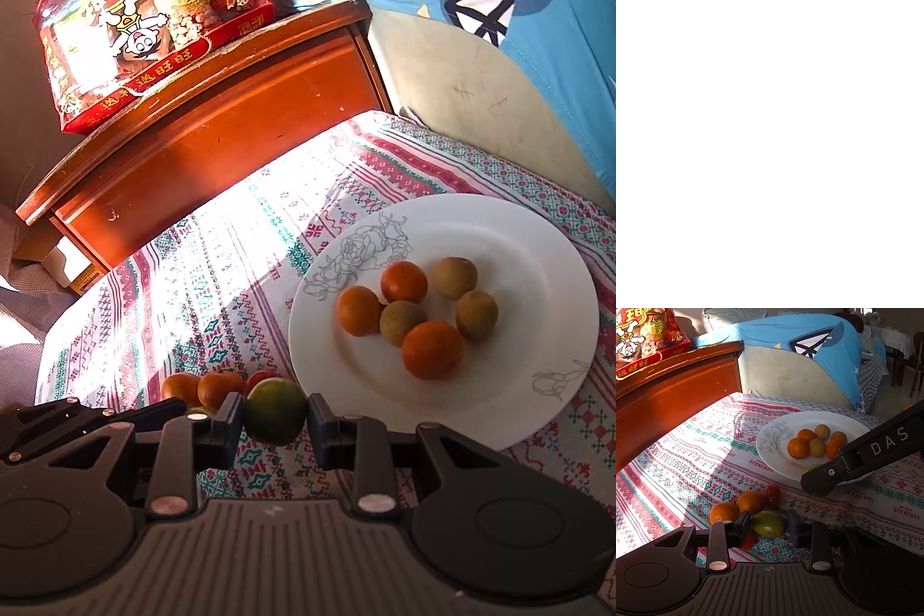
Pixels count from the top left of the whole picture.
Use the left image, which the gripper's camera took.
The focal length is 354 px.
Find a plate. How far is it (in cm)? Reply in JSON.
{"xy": [528, 265], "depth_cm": 18.0}
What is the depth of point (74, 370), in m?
0.363
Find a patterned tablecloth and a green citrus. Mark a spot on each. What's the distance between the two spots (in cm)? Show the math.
Patterned tablecloth: pixel (192, 304), depth ≈ 32.1 cm
Green citrus: pixel (275, 411), depth ≈ 12.6 cm
Gap across the image ≈ 8.8 cm
Depth gap = 32.1 - 12.6 = 19.5 cm
Straight-line distance = √(gap across the image² + depth gap²) = √(8.8² + 19.5²) = 21.4 cm
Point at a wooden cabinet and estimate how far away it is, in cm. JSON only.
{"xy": [202, 142], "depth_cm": 36.5}
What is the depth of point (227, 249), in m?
0.341
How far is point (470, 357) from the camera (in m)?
0.171
